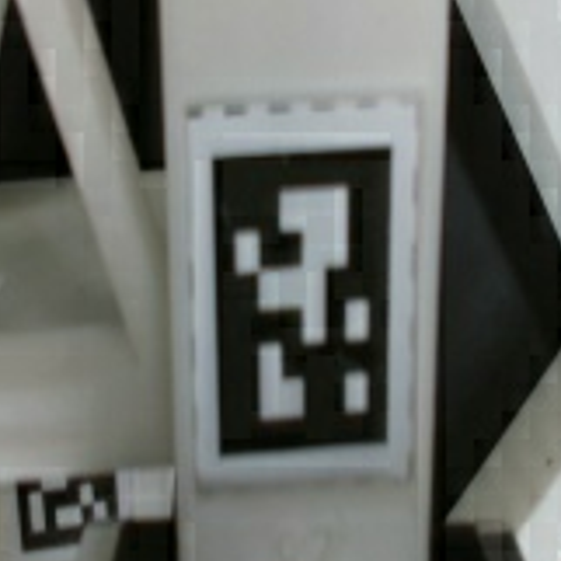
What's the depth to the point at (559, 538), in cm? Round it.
About 20 cm
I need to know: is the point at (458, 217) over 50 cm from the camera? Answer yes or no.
No
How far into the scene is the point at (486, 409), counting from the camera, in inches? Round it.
About 9 in
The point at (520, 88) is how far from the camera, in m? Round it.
About 0.18 m
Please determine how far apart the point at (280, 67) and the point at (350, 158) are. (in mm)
About 10 mm
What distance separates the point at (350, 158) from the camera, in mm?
About 65 mm
